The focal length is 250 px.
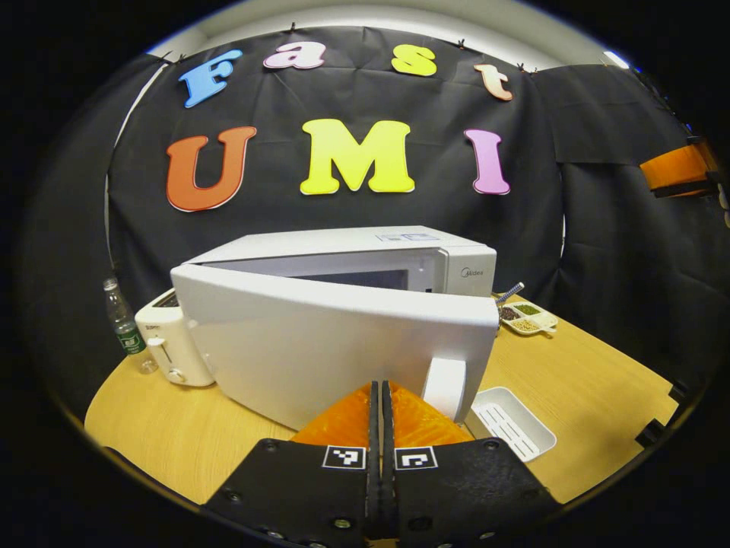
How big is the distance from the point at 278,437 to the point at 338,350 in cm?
22.3

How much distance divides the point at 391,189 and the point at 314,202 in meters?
0.23

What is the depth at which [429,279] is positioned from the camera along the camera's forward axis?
0.939 ft

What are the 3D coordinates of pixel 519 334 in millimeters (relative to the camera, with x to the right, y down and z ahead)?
(340, 153, 443)

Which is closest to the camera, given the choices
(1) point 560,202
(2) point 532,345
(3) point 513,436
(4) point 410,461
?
(4) point 410,461

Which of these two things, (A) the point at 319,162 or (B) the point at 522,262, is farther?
(B) the point at 522,262

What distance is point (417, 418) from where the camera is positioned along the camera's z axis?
0.306ft

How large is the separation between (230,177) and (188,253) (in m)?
0.27

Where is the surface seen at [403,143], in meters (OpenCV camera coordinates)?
(0.110, -0.467, 0.656)

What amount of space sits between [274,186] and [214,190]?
18.6cm

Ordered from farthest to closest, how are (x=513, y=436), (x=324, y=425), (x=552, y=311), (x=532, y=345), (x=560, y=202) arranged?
(x=552, y=311), (x=560, y=202), (x=532, y=345), (x=513, y=436), (x=324, y=425)

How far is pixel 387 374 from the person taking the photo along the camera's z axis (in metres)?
0.15

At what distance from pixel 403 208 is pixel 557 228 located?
68.7 cm

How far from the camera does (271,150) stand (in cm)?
58.0

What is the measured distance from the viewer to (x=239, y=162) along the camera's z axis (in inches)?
22.23

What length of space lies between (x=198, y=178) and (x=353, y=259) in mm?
631

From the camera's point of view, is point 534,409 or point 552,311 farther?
point 552,311

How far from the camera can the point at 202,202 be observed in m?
0.56

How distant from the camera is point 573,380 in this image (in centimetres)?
26.0

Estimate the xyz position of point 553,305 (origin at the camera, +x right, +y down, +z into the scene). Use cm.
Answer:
(83.5, 15.9, 83.9)

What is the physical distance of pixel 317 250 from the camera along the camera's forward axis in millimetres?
269

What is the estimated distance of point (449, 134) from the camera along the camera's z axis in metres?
0.67

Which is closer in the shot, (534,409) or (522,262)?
(534,409)
